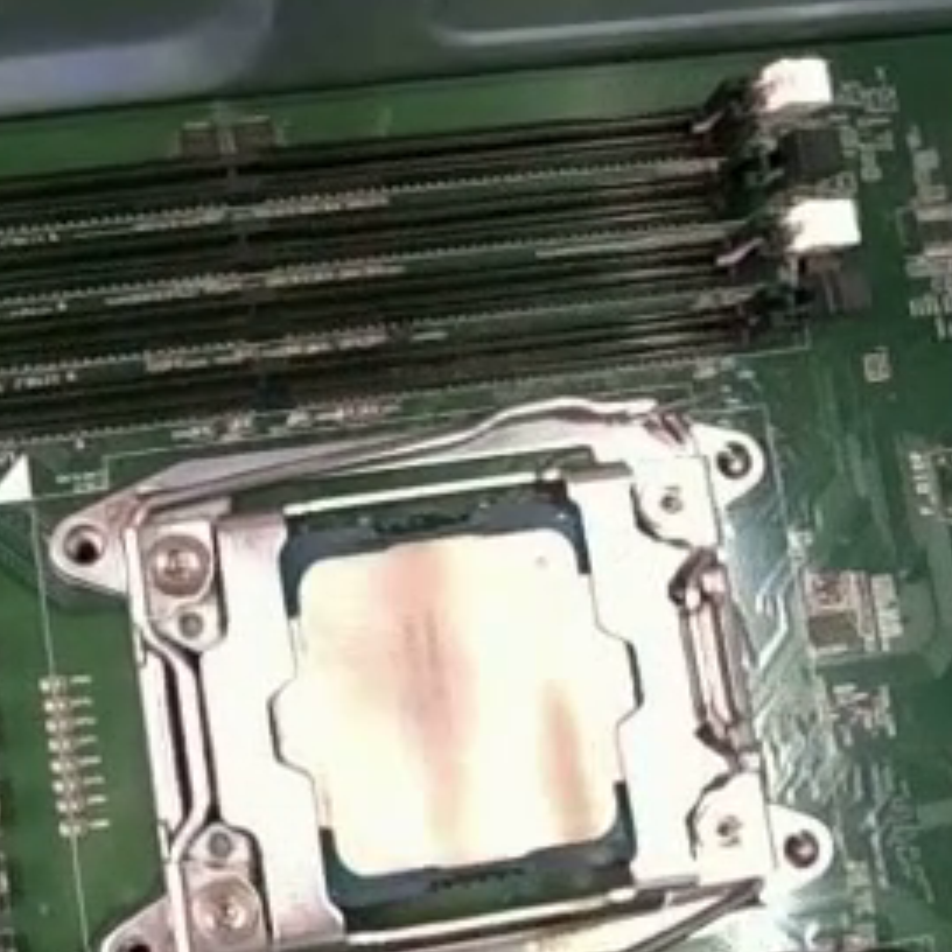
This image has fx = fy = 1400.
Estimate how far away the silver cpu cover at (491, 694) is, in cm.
19.3
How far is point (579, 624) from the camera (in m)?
0.190
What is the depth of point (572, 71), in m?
0.207
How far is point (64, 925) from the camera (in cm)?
18.6
